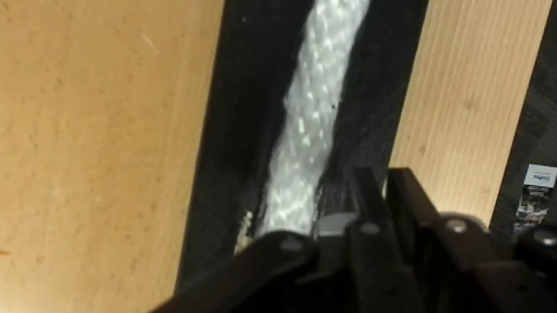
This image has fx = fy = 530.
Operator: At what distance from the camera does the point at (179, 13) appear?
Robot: 224 mm
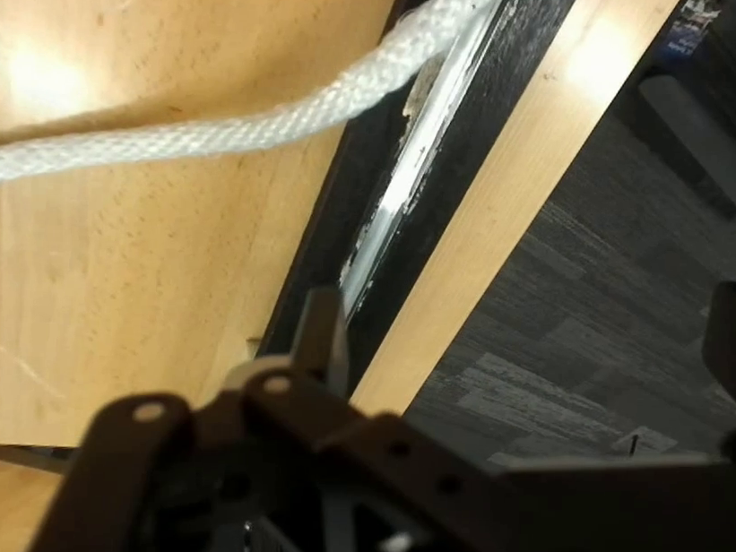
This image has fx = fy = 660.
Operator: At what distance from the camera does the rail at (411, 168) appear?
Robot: 308 mm
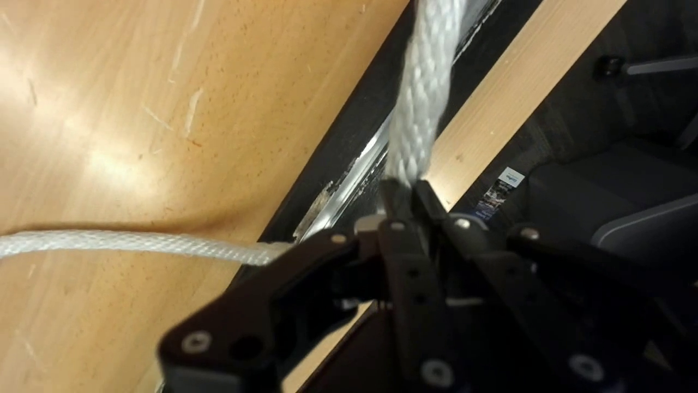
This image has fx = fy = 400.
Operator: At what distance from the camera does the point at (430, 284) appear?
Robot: 91 mm
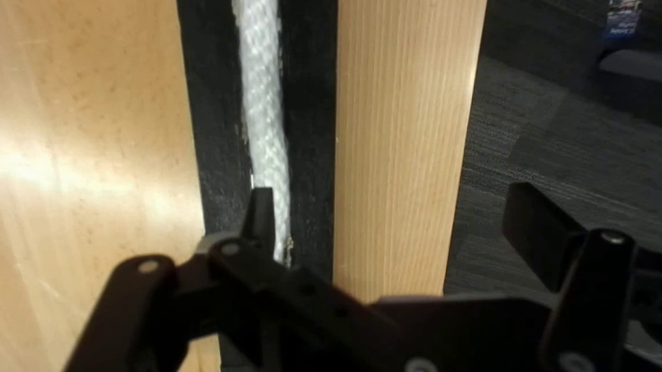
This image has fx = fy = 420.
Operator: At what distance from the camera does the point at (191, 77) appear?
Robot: 186 mm
